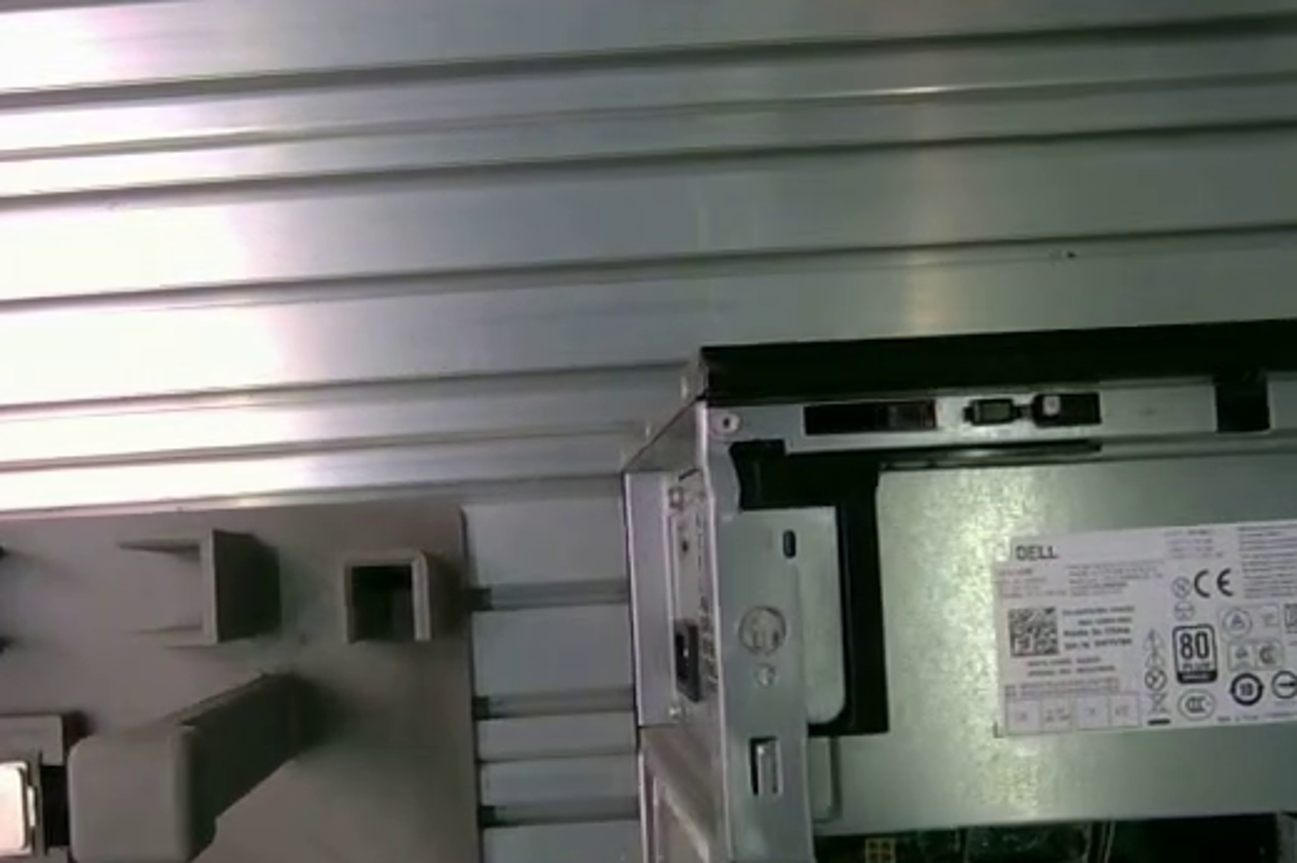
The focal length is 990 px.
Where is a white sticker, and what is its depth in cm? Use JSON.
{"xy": [1181, 624], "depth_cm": 20.6}
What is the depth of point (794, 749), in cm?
19.3
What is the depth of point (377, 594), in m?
0.35
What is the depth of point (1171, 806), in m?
0.21
